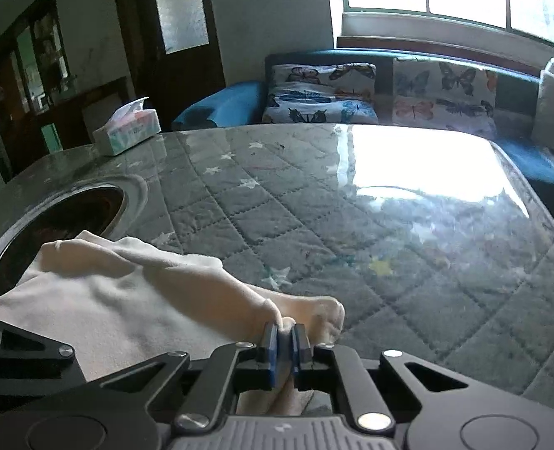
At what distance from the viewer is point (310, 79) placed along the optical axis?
5.339 feet

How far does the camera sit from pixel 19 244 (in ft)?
1.12

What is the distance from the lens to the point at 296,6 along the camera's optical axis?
1595mm

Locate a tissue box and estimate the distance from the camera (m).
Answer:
[127,130], 0.543 m

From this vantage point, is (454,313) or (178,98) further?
(178,98)

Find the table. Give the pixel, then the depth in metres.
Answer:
(407, 260), 0.219 metres

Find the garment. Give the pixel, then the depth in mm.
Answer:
[116,300], 179 mm

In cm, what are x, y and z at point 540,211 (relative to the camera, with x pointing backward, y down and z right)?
(-24.7, -2.4, 28.7)

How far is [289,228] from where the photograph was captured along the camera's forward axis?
0.885 ft

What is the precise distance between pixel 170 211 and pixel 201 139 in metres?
0.24

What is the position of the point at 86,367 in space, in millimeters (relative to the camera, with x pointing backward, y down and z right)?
(-138, 78, -110)

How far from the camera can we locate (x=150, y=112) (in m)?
0.58

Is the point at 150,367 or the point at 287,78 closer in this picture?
the point at 150,367

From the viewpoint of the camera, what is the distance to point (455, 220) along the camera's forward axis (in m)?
0.25

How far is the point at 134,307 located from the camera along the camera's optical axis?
0.17 meters

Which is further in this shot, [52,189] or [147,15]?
[147,15]

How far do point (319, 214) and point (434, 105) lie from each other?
152.5cm

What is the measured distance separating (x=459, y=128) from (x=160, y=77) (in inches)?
91.12

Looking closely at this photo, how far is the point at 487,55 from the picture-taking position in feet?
5.22

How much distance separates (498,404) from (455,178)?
1.049ft
